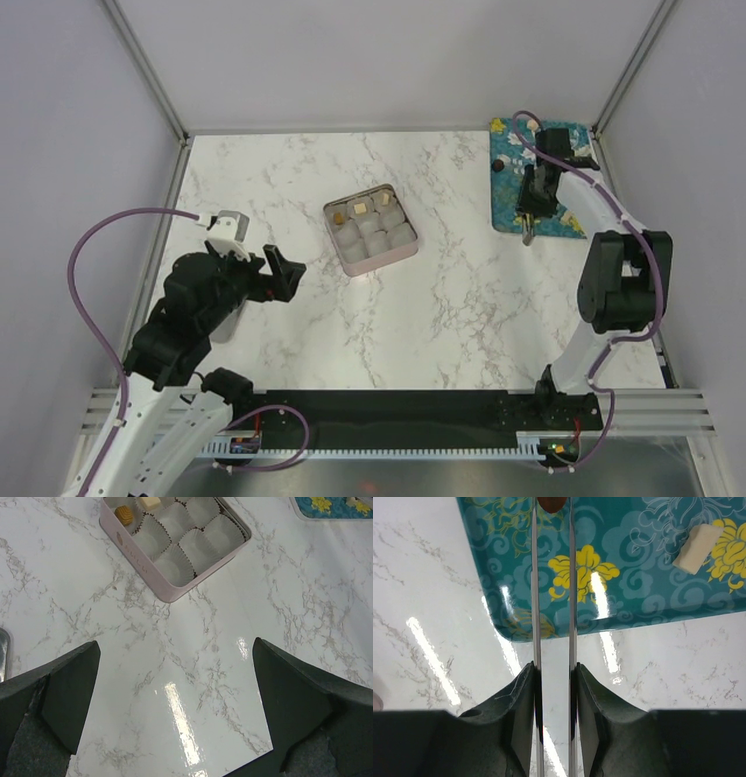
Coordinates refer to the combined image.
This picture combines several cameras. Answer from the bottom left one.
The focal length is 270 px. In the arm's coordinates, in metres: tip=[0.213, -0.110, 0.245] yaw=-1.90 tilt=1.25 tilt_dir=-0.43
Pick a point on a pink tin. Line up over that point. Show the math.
Pink tin: pixel (139, 560)
Going straight down, the gripper lands at: (125, 685)
Error right in the picture ≈ 0.005 m
Error up in the picture ≈ 0.172 m
Picture right, in the arm's axes = (cos(yaw), sin(yaw)) = (cos(-1.90), sin(-1.90)) = (-0.323, -0.946)
Picture up, in the arm's axes = (-sin(yaw), cos(yaw)) = (0.946, -0.323)
Move = error right · picture right + error up · picture up = 0.005 · (-0.323, -0.946) + 0.172 · (0.946, -0.323) = (0.161, -0.060) m
Target = tip + move = (0.213, -0.110) + (0.161, -0.060) = (0.374, -0.170) m
Length of the move = √(0.161² + (-0.060)²) = 0.172 m
Lined up to begin with (within 0.02 m)? 0.172 ≥ 0.02, so no
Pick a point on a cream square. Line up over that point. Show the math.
Cream square: pixel (150, 499)
Going straight down, the gripper lands at: (125, 685)
Error right in the picture ≈ 0.018 m
Error up in the picture ≈ 0.290 m
Picture right, in the arm's axes = (cos(yaw), sin(yaw)) = (cos(-1.90), sin(-1.90)) = (-0.323, -0.946)
Picture up, in the arm's axes = (-sin(yaw), cos(yaw)) = (0.946, -0.323)
Move = error right · picture right + error up · picture up = 0.018 · (-0.323, -0.946) + 0.290 · (0.946, -0.323) = (0.269, -0.111) m
Target = tip + move = (0.213, -0.110) + (0.269, -0.111) = (0.482, -0.221) m
Length of the move = √(0.269² + (-0.111)²) = 0.291 m
Lined up to begin with (within 0.02 m)? 0.291 ≥ 0.02, so no
